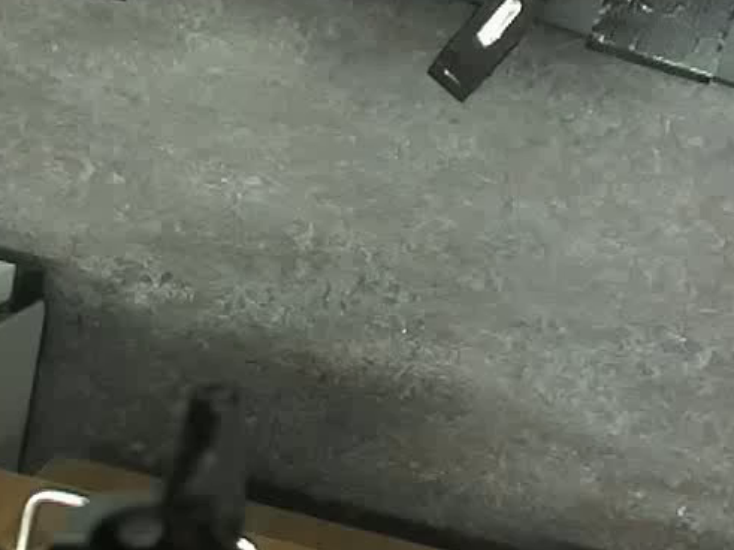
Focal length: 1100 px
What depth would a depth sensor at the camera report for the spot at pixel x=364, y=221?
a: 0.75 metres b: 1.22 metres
b: 1.22 metres
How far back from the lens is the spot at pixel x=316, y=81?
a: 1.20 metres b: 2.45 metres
a: 1.20 metres
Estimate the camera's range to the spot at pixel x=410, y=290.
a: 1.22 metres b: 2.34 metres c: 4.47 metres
a: 1.22 metres
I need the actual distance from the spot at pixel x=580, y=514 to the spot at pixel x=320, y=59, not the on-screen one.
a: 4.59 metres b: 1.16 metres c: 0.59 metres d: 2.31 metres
c: 0.59 metres
